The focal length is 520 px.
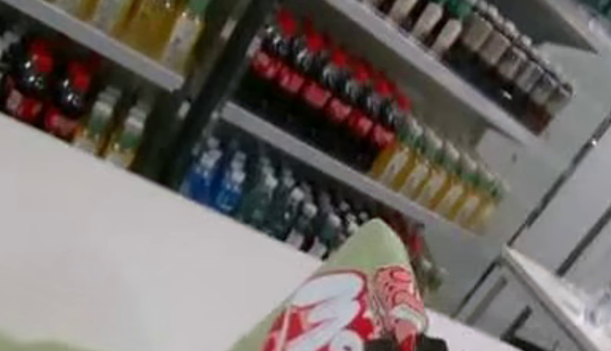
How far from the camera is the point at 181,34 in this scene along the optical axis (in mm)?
1212

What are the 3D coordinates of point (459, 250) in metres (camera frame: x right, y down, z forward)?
(0.514, 0.247, 1.673)

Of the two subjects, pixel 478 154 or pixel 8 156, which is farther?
pixel 478 154

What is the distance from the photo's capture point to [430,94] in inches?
68.21

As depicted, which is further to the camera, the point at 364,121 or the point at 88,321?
the point at 364,121

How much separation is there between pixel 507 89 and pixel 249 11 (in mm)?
772

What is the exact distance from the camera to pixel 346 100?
1355mm

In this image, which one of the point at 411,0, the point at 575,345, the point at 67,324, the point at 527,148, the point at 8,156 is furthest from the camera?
the point at 527,148

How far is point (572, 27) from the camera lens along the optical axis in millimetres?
1453

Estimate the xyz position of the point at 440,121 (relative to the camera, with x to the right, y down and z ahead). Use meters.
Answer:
(0.472, -0.188, 1.789)

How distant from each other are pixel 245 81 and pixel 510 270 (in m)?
0.862

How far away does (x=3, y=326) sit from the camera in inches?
13.02

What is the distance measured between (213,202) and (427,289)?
0.735 metres

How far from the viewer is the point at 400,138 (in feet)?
4.673

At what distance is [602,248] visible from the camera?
244.7 cm

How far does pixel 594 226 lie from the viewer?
2422 millimetres

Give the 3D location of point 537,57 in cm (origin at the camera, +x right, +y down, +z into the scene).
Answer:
(65.3, -33.2, 141.7)

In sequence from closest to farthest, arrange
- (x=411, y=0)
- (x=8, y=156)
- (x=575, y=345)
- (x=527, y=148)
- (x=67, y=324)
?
(x=67, y=324) < (x=8, y=156) < (x=575, y=345) < (x=411, y=0) < (x=527, y=148)

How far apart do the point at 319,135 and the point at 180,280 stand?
95.6cm

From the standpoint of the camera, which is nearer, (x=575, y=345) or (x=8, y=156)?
(x=8, y=156)

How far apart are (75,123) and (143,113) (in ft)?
0.515

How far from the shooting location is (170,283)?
1.481ft

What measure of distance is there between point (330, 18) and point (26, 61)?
74.7 cm
